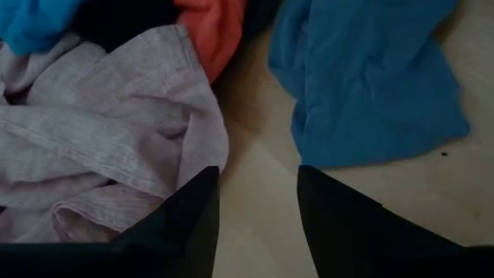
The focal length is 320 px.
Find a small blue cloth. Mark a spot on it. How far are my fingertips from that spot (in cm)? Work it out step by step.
Where the fingertips would meet: at (260, 177), depth ≈ 10.9 cm
Small blue cloth: at (372, 54), depth ≈ 15.9 cm
Forward = object depth - fingertip depth = 15.9 - 10.9 = 5.0 cm
Right of the fingertips ≈ 6.2 cm
Down from the fingertips ≈ -5.4 cm
Total distance = √(forward² + right² + down²) = √(5.0² + 6.2² + (-5.4)²) = 9.6 cm
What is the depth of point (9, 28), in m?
0.241
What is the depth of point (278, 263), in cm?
18.5
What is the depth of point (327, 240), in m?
0.080
